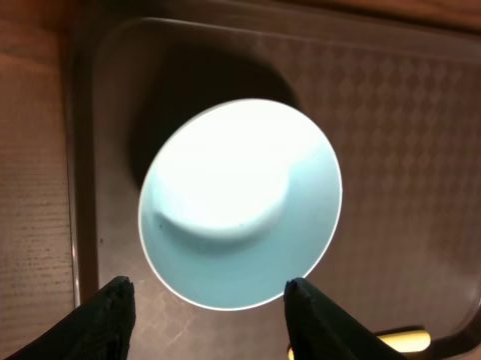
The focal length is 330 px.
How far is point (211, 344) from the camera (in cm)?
24.9
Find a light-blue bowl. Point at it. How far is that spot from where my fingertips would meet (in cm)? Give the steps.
Where the fingertips would meet: at (205, 295), depth ≈ 9.5 cm
Light-blue bowl: at (241, 198), depth ≈ 22.5 cm
Forward = object depth − fingertip depth = 22.5 − 9.5 = 13.0 cm
Right of the fingertips ≈ 2.3 cm
Down from the fingertips ≈ -2.1 cm
Distance = √(forward² + right² + down²) = √(13.0² + 2.3² + (-2.1)²) = 13.4 cm
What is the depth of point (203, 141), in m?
0.20
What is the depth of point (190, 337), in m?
0.24
